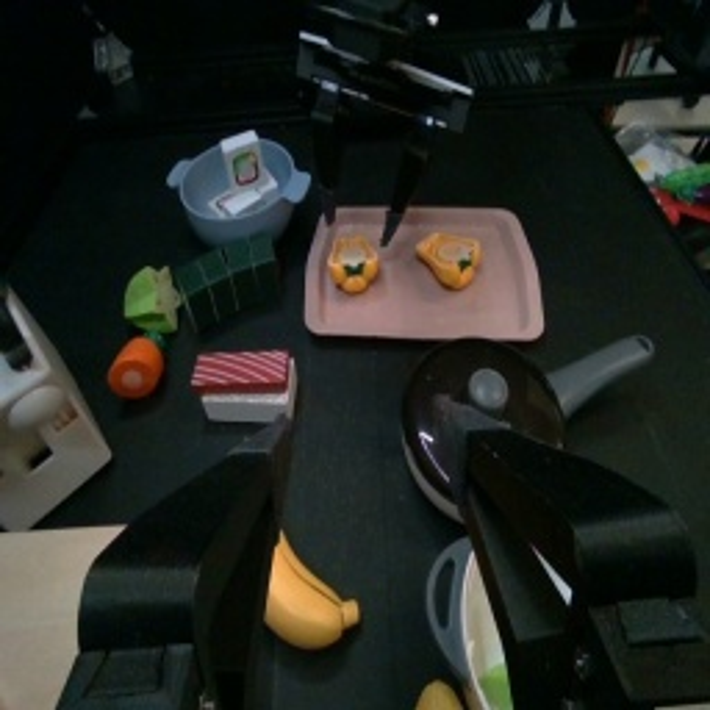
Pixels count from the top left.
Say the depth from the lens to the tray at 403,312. Measured from the camera, the tray at 403,312 is 432 mm away.
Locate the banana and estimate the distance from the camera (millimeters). 306,597, 266 mm
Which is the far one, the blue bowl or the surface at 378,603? Of the blue bowl and the surface at 378,603, the one farther from the camera is the blue bowl.
